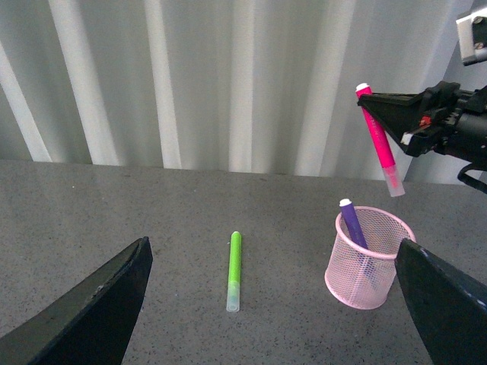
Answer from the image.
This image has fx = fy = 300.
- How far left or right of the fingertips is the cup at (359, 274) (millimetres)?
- 125 millimeters to the right
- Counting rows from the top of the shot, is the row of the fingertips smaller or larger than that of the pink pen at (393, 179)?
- Larger
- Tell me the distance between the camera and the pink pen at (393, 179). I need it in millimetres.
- Approx. 319 millimeters
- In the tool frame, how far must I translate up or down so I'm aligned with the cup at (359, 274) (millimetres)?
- 192 millimeters down
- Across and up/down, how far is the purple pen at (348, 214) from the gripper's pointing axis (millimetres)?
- 119 millimeters to the right / 143 millimeters down
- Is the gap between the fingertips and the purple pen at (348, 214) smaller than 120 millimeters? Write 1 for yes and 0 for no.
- 0
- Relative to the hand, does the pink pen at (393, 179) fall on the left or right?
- Right
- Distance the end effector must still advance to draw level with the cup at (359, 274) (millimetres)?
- Approx. 174 millimeters
